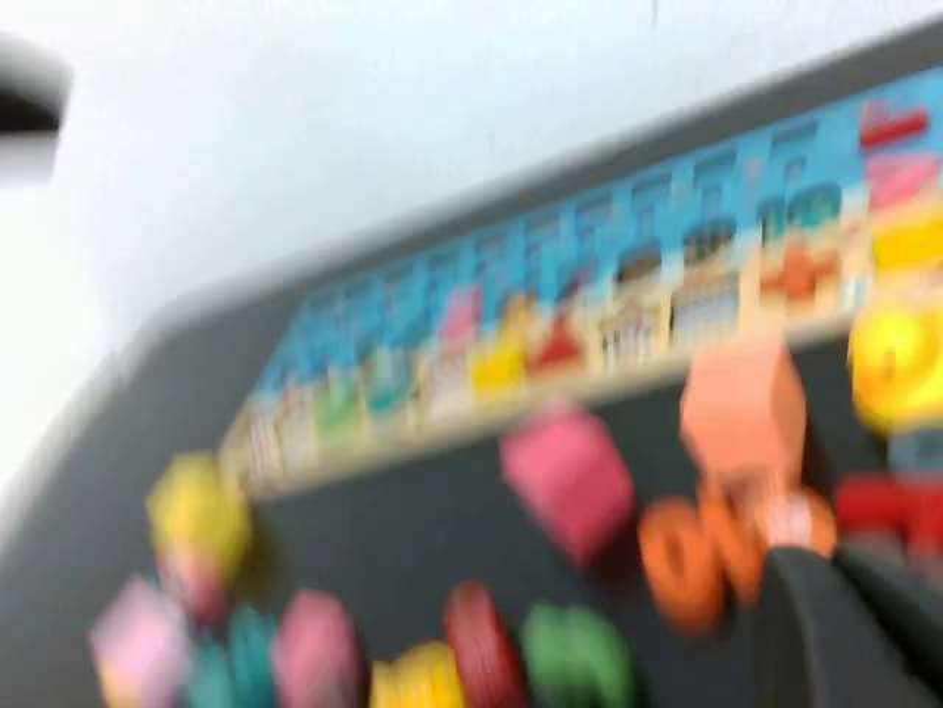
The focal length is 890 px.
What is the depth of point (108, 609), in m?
0.451
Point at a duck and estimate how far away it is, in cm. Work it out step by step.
Location: (895, 342)
Endpoints: (895, 304), (895, 431)
Apparent span = 431 - 304 = 127 px
True span: about 3.9 cm
Distance from the camera = focal length * true span / apparent span = 890 * 3.9 / 127 = 27.3 cm
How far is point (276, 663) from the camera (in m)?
0.350
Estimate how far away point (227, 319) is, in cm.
64.0
